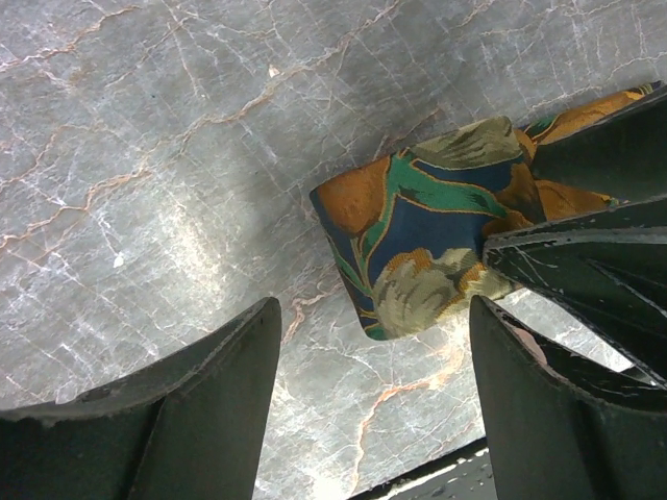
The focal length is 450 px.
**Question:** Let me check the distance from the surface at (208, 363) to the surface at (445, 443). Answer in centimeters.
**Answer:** 19

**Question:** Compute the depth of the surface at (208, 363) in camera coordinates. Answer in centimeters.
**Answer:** 9

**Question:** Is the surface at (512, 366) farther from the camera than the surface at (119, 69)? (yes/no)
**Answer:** No

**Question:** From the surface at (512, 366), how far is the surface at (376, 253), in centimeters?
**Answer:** 7

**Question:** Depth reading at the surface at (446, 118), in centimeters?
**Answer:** 21

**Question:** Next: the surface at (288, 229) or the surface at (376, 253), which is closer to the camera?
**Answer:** surface at (376, 253)

